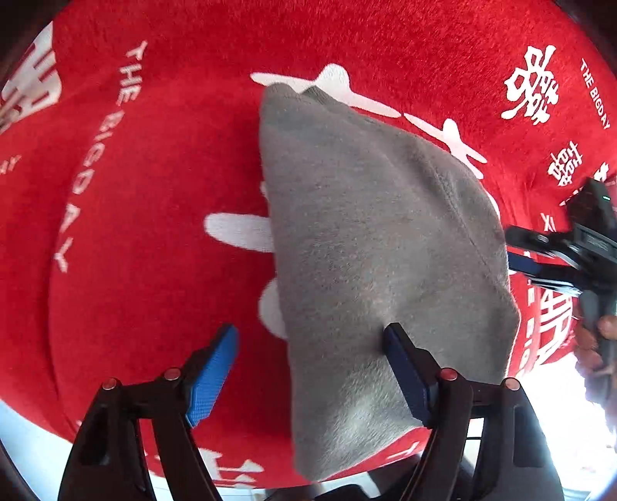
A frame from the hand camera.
Give me the range from the camera to the spot at pixel <323, 339>.
12.3cm

Give me the range from the camera to the spot at pixel <313, 464>.
11.7cm

Give me the range from the camera to the spot at pixel <492, 191>.
29.7cm

Give me the range from the camera to the spot at pixel <269, 89>.
17.0cm

Give me the range from the camera to the spot at pixel <198, 434>.
14.4cm

Give me the range from the camera to the spot at pixel <472, 248>.
16.7cm

Where along the depth axis is the spot at pixel <130, 172>, counting from the camera?
16.7cm

